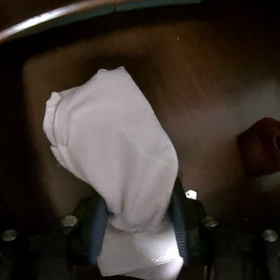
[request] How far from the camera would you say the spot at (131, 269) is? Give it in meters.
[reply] Roughly 0.098 m from the viewpoint.
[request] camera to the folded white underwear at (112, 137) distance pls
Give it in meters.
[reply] Close to 0.105 m.
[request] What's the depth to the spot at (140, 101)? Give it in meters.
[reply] About 0.117 m from the camera.
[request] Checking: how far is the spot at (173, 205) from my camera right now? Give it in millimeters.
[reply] Maybe 99 mm.
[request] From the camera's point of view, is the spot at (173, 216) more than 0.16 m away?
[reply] no
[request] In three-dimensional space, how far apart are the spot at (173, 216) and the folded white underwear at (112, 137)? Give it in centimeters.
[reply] About 5.1 cm, straight-line.
